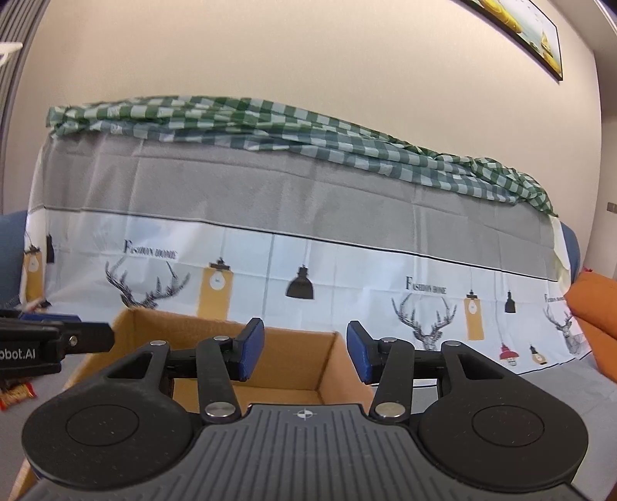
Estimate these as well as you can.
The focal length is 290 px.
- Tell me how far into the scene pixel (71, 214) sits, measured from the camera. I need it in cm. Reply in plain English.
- The range from the camera to pixel (71, 214) is 48.3 cm.
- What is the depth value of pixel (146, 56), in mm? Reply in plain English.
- The depth of pixel (146, 56) is 588 mm.
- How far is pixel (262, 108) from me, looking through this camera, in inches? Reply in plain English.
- Pixel (262, 108) is at a depth of 27.2 in.
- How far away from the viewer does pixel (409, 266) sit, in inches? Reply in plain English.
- In this image, the depth of pixel (409, 266) is roughly 25.3 in.
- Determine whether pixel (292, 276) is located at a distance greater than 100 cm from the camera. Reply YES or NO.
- NO
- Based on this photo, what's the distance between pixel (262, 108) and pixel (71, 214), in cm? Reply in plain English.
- The real-world distance between pixel (262, 108) and pixel (71, 214) is approximately 55.0 cm.
